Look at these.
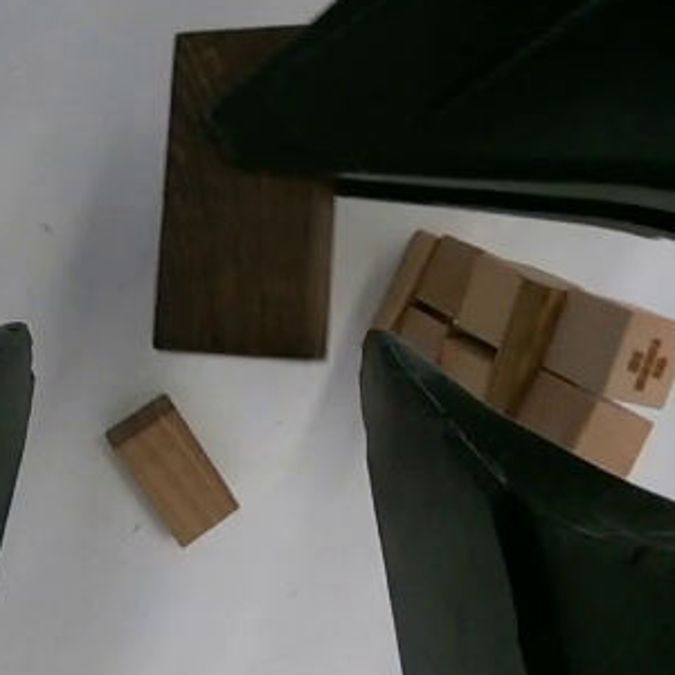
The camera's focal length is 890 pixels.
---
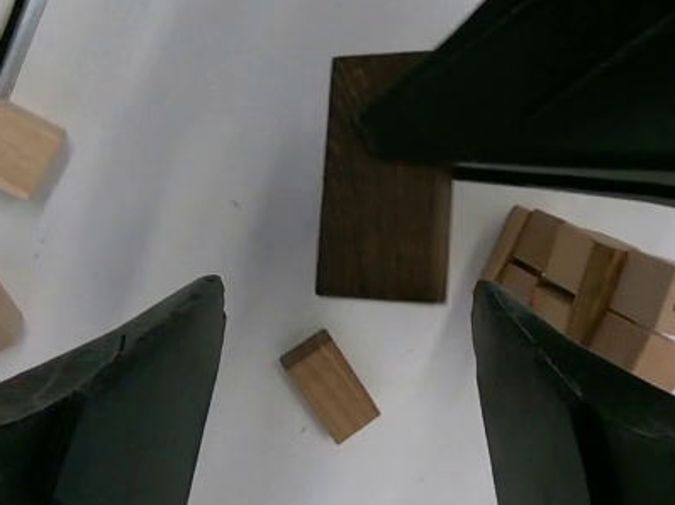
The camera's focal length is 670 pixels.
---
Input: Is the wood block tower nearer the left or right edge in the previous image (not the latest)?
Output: Right
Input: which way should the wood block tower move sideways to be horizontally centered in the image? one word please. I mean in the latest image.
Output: Left
